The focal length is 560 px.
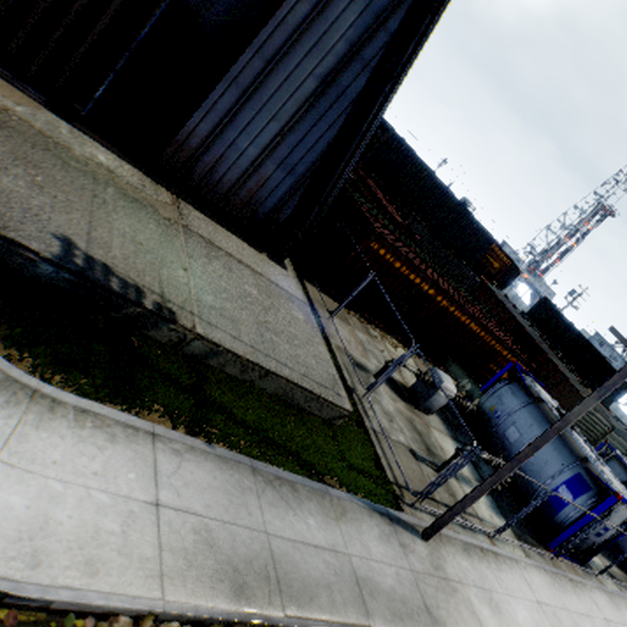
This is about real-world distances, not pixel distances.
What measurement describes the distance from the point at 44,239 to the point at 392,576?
824 cm

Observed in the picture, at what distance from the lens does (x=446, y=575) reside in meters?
11.5

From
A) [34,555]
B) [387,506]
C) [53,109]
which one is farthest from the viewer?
[53,109]

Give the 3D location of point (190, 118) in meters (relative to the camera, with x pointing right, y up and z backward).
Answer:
(-2.83, 4.69, -14.68)

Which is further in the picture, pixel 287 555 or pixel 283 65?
pixel 283 65

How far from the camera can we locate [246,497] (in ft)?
29.5

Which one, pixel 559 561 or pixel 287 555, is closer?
pixel 287 555

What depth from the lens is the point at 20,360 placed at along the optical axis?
27.3ft

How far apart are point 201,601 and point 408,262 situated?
15519 millimetres

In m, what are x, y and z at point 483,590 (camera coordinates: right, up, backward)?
(3.94, -6.39, -12.05)

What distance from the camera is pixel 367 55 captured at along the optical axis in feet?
48.6

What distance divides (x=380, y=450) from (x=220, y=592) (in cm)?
724

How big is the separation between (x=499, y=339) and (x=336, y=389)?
13333 mm

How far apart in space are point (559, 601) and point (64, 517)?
14.0m

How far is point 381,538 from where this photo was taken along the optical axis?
1080 cm

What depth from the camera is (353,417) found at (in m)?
14.3

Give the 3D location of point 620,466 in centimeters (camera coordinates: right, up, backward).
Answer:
(1511, -752, -2517)

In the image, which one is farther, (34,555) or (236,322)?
(236,322)

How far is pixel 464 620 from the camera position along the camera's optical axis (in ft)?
34.7

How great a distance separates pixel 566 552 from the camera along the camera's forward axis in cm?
1795

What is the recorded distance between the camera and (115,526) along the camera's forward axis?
22.9 feet

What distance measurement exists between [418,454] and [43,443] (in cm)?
1064

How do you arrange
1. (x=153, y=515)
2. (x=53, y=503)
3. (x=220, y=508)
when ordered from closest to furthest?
(x=53, y=503) → (x=153, y=515) → (x=220, y=508)
